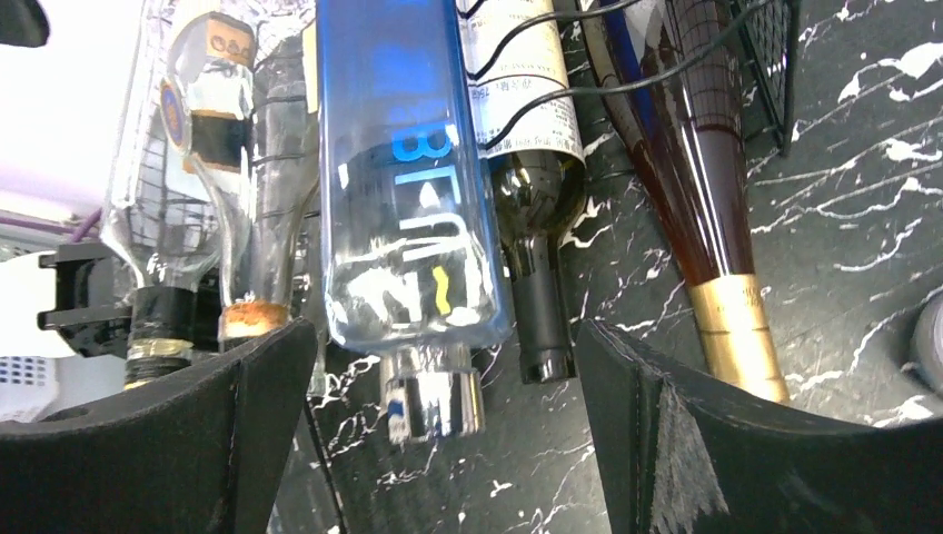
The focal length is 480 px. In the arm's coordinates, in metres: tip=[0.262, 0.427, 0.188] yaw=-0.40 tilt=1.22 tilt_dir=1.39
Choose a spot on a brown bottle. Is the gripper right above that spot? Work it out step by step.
Brown bottle: at (712, 233)
Where the gripper would land: (466, 334)
Gap right in the image ≈ 0.075 m
Gap up in the image ≈ 0.052 m
Image right, in the arm's axes = (cos(yaw), sin(yaw)) = (cos(-0.40), sin(-0.40)) = (0.921, -0.389)
Image up, in the arm's axes = (-sin(yaw), cos(yaw)) = (0.389, 0.921)
Move = gap right × image right + gap up × image up = 0.075 × (0.921, -0.389) + 0.052 × (0.389, 0.921) = (0.089, 0.019) m
New position = tip + move = (0.262, 0.427) + (0.089, 0.019) = (0.351, 0.446) m
Distance to move = √(0.089² + 0.019²) = 0.091 m
Lined up (within 0.02 m)? 0.091 ≥ 0.02, so no
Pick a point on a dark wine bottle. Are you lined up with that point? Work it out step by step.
Dark wine bottle: at (538, 223)
Where the gripper would land: (466, 334)
Gap right in the image ≈ -0.008 m (as if seen from straight overhead; perspective puts the point's pixel right of the landing spot)
Gap up in the image ≈ 0.073 m
Image right, in the arm's axes = (cos(yaw), sin(yaw)) = (cos(-0.40), sin(-0.40)) = (0.921, -0.389)
Image up, in the arm's axes = (-sin(yaw), cos(yaw)) = (0.389, 0.921)
Move = gap right × image right + gap up × image up = -0.008 × (0.921, -0.389) + 0.073 × (0.389, 0.921) = (0.021, 0.070) m
New position = tip + move = (0.262, 0.427) + (0.021, 0.070) = (0.283, 0.497) m
Distance to move = √(0.021² + 0.070²) = 0.073 m
Lined up (within 0.02 m)? 0.073 ≥ 0.02, so no
